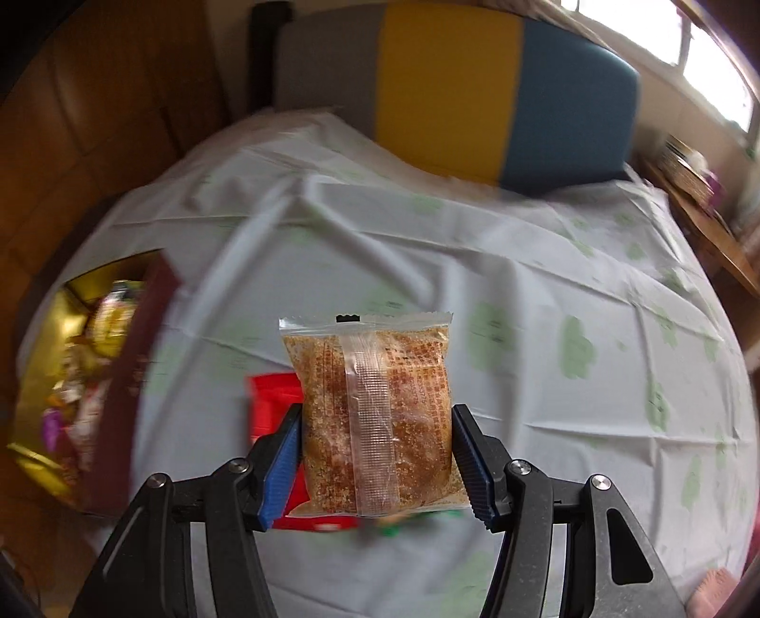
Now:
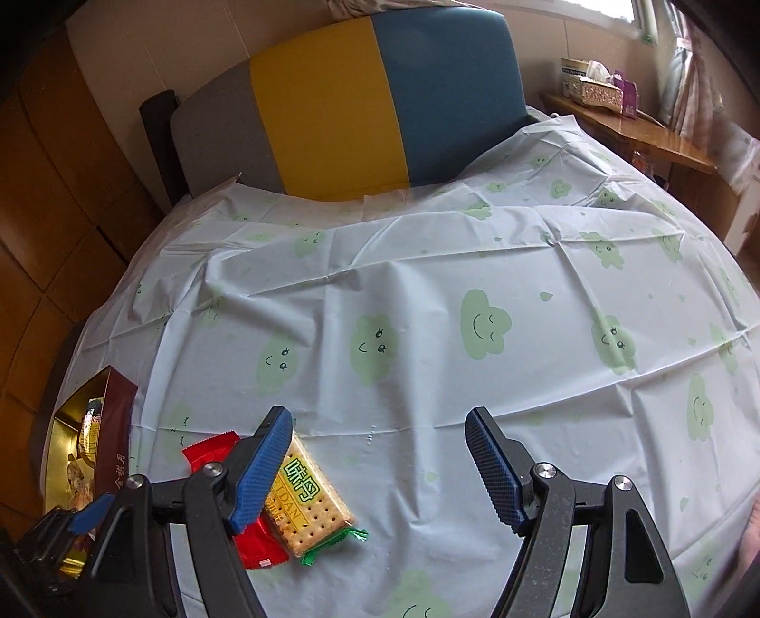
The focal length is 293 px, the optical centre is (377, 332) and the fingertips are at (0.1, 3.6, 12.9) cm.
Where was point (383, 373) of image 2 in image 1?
[496, 363]
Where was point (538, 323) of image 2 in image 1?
[613, 366]
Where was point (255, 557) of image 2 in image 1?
[313, 519]
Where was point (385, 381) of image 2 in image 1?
[498, 371]
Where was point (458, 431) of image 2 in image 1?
[545, 434]
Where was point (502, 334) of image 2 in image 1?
[587, 364]
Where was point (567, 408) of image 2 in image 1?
[617, 443]
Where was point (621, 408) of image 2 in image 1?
[648, 458]
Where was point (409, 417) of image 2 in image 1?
[513, 410]
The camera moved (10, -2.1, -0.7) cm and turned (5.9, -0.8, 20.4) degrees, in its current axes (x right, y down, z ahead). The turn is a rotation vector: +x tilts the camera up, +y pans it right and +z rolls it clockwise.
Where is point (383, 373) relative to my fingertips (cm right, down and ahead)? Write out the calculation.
Same point in image 1: (496, 363)
Lens distortion: small
Without the rotation = (496, 363) rotated by (-5.9, 0.8, -20.4) degrees = (511, 348)
Parallax in x = 511 - 383 = 128 px
Pixels from centre = 511 - 377 = 134 px
Depth = (focal length * move right - pixels from centre * move ahead) / parallax = (293 * 10 - 134 * (-0.7)) / 128 = (2930 - (-93.8)) / 128 = 3023.8 / 128 = 23.6 cm
Right of the camera = (x - centre x) * depth / focal length = (383 - 377) * 23.6 / 293 = 0.5 cm
Down from the camera = (y - centre y) * depth / focal length = (373 - 332) * 23.6 / 293 = 3.3 cm
Offset = (right, down, depth) - fingertips = (0.5, 3.3, 23.6) - (0.1, 3.6, 12.9) = (0.4, -0.3, 10.7) cm
Between the fingers? no
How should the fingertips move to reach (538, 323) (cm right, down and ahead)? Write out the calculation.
Same point in image 1: (613, 366)
Lens distortion: too large to triangulate
Depth ~ 22.1 cm
Right of the camera ~ 13.7 cm
Down from the camera ~ -0.8 cm
Offset = (right, down, depth) - fingertips = (13.7, -0.8, 22.1) - (0.1, 3.6, 12.9) = (13.6, -4.4, 9.2) cm
Between the fingers? no
